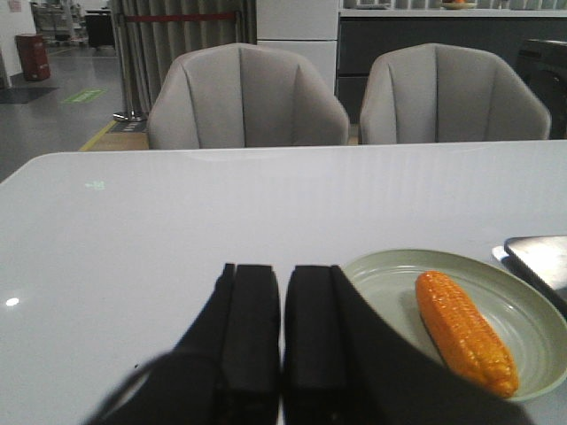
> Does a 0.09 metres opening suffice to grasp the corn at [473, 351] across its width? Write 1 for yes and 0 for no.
1
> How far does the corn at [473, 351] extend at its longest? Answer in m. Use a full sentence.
Tip to tip, the corn at [473, 351] measures about 0.121 metres.
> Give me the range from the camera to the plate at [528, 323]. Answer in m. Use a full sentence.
The image puts the plate at [528, 323] at a depth of 0.382 metres.
